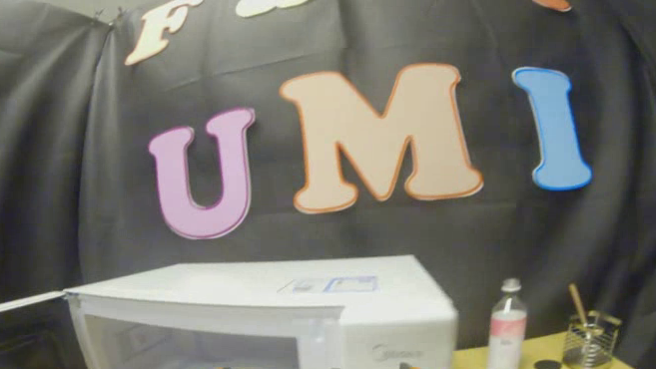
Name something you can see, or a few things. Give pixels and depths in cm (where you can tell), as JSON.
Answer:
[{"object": "pink label", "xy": [506, 329], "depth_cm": 39.2}, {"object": "white box-shaped microwave oven", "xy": [357, 311], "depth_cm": 20.1}, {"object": "wire cup", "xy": [590, 343]}]

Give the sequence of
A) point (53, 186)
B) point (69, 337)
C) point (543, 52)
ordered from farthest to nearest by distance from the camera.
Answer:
point (53, 186) > point (543, 52) > point (69, 337)

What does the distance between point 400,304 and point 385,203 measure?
37.6cm

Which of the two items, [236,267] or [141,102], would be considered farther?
[141,102]

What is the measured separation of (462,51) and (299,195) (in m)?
0.498

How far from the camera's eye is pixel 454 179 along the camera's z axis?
0.557 m

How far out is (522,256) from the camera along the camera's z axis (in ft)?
1.687

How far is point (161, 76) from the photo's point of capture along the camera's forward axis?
75.6 centimetres

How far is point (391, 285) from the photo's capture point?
0.903 feet

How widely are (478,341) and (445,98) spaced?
54.3 centimetres

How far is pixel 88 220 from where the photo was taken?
74.1 centimetres

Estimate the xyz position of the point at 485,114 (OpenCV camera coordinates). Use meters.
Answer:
(0.307, -0.168, 0.565)

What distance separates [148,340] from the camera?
1.226ft

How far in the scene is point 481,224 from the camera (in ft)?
1.764

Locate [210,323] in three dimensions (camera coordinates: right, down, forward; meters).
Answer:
(-0.100, 0.130, 0.234)

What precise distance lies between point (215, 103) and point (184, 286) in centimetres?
52.1

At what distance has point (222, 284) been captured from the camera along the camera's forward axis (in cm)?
31.9

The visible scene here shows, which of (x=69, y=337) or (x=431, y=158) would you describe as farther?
(x=431, y=158)
